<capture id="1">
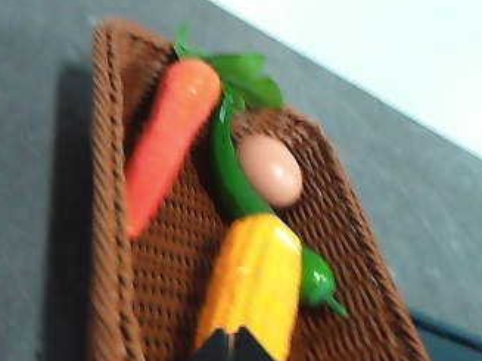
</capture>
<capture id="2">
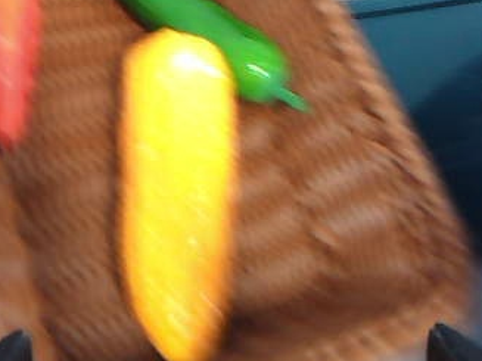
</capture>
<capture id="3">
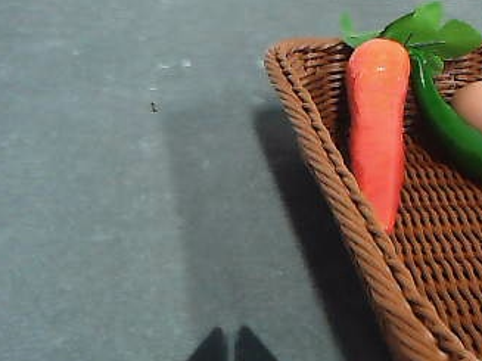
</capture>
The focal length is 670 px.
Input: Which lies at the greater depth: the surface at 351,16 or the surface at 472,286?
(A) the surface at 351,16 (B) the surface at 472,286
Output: A
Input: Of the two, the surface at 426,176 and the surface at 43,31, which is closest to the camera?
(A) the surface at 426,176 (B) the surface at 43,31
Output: A
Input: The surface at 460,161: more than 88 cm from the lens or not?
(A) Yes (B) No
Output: B
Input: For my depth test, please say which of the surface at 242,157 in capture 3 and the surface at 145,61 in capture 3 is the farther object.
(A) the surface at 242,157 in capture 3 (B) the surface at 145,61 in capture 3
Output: B
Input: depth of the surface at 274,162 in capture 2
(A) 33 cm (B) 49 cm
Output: A
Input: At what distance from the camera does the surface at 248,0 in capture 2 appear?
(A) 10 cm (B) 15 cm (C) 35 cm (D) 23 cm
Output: C
